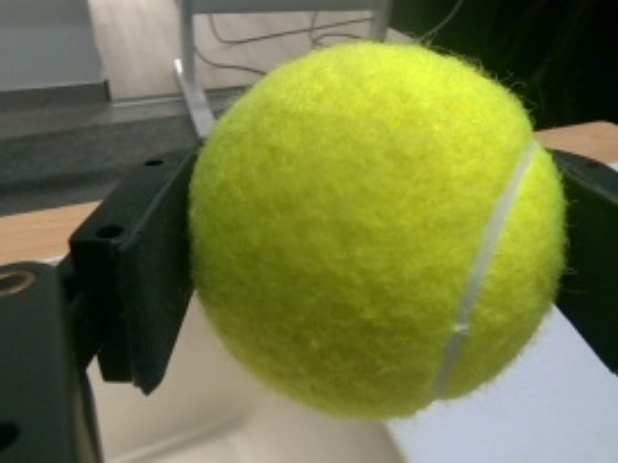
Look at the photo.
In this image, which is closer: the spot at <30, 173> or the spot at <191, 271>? the spot at <191, 271>
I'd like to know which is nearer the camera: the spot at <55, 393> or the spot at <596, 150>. the spot at <55, 393>
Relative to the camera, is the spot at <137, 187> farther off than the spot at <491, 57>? no
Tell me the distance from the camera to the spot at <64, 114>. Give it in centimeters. 160.3 centimeters
